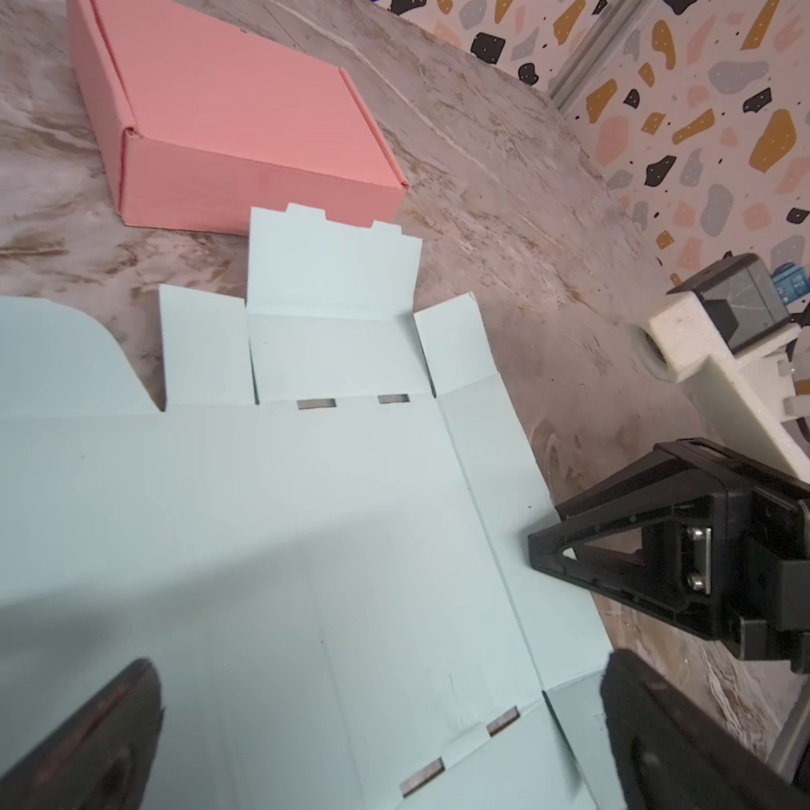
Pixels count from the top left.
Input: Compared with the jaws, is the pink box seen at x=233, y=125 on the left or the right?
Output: left
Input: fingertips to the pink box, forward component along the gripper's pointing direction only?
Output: 0.188 meters
